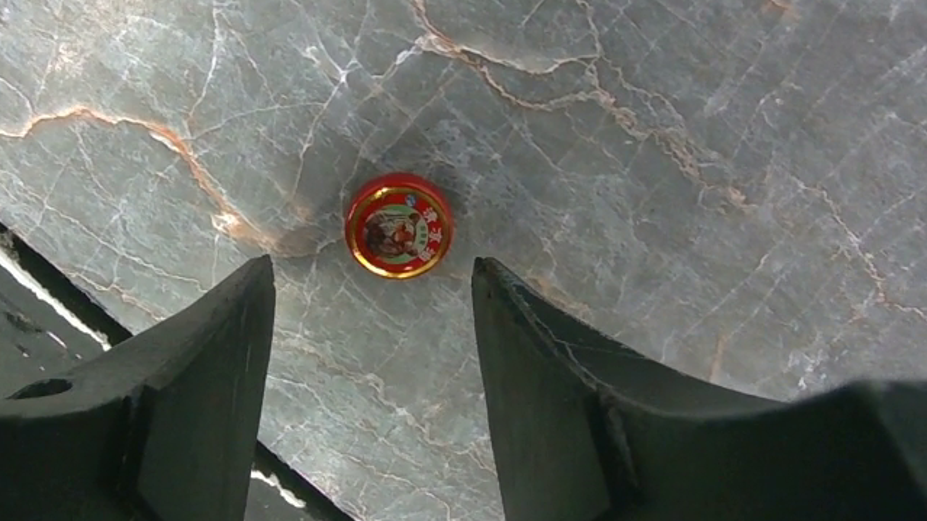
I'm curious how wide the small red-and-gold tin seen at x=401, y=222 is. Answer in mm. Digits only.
25
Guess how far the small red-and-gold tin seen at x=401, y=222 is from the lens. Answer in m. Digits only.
0.149
